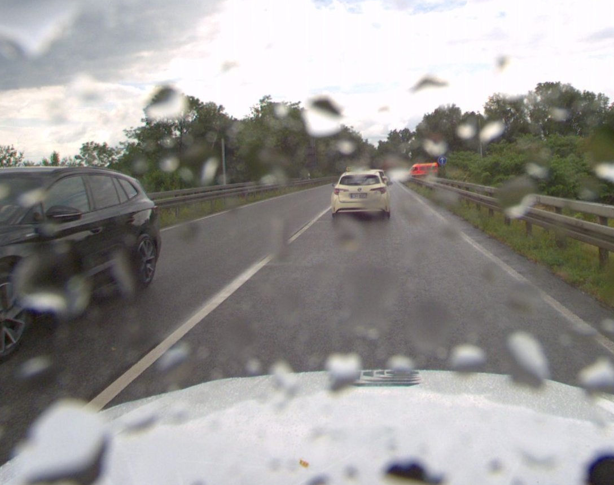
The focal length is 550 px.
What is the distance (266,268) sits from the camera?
8.53 metres

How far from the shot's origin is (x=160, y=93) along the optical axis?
2659 inches

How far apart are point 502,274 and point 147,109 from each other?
64.8 meters

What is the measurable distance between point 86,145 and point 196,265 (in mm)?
60897

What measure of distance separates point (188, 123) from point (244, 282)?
60613 millimetres

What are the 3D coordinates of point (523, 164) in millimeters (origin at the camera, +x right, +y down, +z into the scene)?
(10637, -3730, 25619)

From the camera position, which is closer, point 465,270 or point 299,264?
point 465,270

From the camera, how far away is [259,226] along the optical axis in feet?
49.0

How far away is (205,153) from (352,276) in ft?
197

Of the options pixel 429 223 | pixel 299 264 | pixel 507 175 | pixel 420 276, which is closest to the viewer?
pixel 420 276

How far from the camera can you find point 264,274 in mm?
8233

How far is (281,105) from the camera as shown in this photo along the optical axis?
61231 mm

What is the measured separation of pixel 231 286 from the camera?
7424 millimetres

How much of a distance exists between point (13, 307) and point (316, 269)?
4128mm

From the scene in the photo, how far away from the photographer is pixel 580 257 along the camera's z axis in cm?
865

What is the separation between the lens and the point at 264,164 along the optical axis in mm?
49318

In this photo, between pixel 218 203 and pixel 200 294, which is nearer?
pixel 200 294

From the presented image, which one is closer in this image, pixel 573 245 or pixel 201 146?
pixel 573 245

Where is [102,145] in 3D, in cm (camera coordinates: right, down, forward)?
(-2296, -1111, 6423)

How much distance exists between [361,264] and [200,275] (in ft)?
7.94

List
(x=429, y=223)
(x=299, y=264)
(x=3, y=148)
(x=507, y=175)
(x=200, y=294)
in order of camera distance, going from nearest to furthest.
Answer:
(x=200, y=294)
(x=299, y=264)
(x=429, y=223)
(x=507, y=175)
(x=3, y=148)

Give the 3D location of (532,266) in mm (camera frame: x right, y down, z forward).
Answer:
(3326, 357, 7877)

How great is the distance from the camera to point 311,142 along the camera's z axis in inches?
2908
